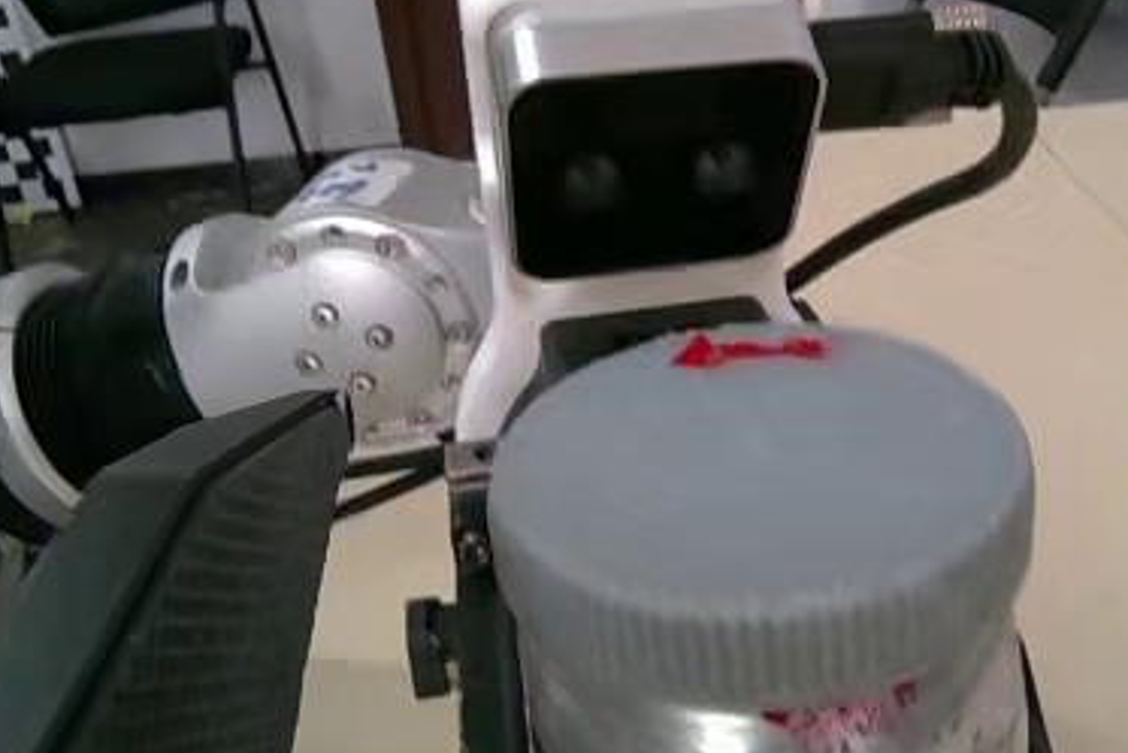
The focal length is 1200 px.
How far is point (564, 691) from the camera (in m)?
0.094
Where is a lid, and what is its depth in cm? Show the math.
Pixel: (751, 515)
Opposite edges: (491, 518), (1032, 518)
Span in pixels = 1032 - 491 = 541 px
Actual span ≈ 4.3 cm
Distance = focal length * actual span / span in pixels = 1200 * 4.3 / 541 = 9.5 cm
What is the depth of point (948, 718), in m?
0.091
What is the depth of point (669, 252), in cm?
17.0
